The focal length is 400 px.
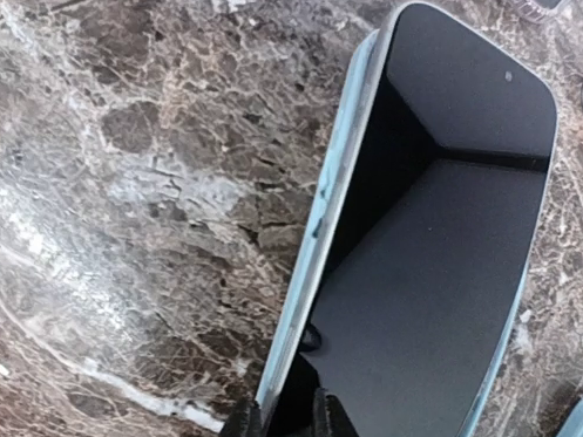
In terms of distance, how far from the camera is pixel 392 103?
9.8 cm

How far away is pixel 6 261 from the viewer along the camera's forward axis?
0.10 meters

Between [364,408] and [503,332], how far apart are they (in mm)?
51

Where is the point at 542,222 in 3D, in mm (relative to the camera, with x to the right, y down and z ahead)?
(97, 2, 135)

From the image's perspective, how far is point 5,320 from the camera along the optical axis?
100mm

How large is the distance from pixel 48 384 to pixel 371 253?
4.13 inches

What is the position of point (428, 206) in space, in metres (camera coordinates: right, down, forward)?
(0.037, -0.003, 0.104)

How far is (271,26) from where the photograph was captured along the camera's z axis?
0.12 metres

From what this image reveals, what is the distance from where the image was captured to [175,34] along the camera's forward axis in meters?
0.11

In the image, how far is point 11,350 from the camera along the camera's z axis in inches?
3.94

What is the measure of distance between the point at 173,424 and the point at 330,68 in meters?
0.12

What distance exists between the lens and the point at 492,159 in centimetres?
10.6

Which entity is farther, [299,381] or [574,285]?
[574,285]

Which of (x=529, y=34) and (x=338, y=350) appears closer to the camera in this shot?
(x=338, y=350)

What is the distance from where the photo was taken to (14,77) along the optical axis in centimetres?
10.0

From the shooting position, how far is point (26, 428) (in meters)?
0.10

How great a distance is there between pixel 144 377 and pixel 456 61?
0.13 meters

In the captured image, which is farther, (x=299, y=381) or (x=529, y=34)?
(x=529, y=34)

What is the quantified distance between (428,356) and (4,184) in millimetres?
136

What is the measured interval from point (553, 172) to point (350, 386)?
0.11m

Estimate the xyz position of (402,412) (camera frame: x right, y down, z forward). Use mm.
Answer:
(33, 58, 108)
